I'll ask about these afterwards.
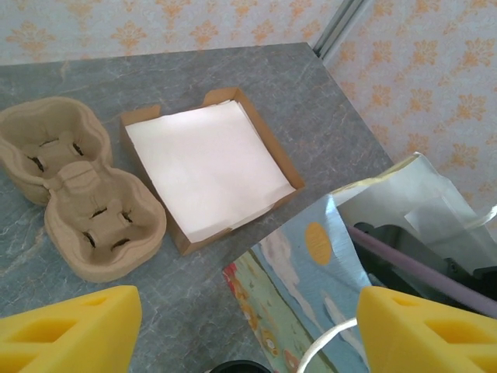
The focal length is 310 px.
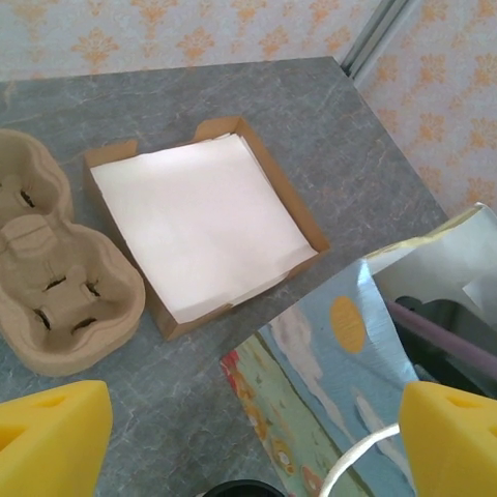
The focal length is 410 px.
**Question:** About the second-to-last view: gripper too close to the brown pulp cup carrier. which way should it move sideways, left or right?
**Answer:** right

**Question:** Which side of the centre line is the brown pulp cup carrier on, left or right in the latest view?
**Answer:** left

